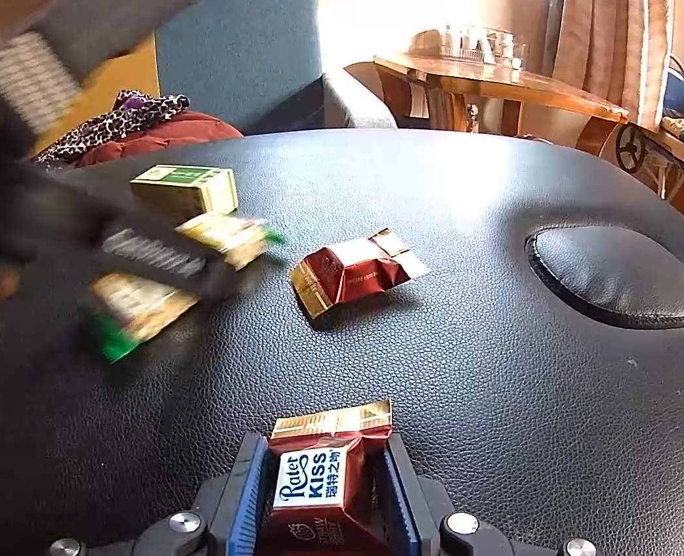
Need the farther of the red Rater Kiss candy near (327,495) and the oval cushion near (619,279) from the camera. oval cushion
How distant is the red Rater Kiss candy near (327,495) from point (174,354)? (in centimetres) Just the number. 10.1
hey which is further back, point (350,451) or point (174,354) point (174,354)
Hey, which is nearer the camera, point (73,493) or point (117,321)? point (73,493)
What's the front-to-back distance from point (623,327) to point (626,264), relative to the camera? (in centimetres) Just the number. 4.7
distance camera point (571,241)
(in centimetres) Just the number. 24.8
The oval cushion near (619,279) to point (571,241), how far? (in centimetres) Just the number. 4.5
